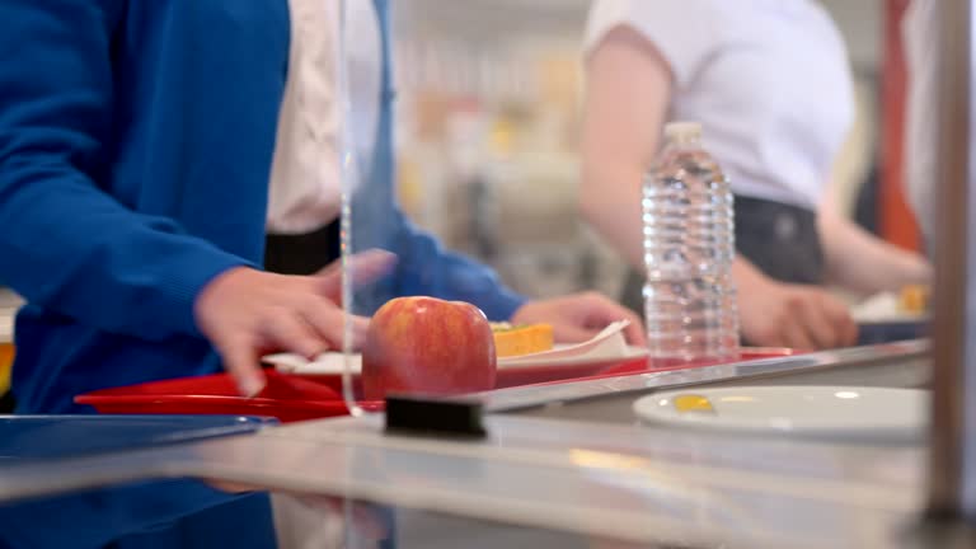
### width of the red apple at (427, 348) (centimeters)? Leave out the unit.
8.3

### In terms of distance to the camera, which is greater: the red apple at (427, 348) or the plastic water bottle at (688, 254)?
plastic water bottle

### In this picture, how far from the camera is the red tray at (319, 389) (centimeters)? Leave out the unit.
127.8

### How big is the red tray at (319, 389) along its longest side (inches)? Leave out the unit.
19.8

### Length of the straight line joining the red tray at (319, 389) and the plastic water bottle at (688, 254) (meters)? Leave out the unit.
0.433

